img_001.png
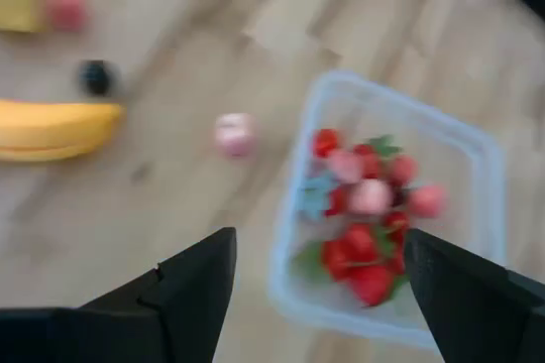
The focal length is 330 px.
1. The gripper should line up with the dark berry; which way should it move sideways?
left
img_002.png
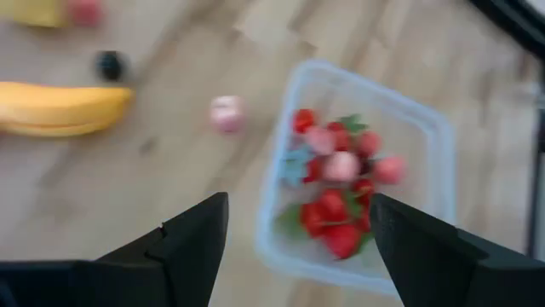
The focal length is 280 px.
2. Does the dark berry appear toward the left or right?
left
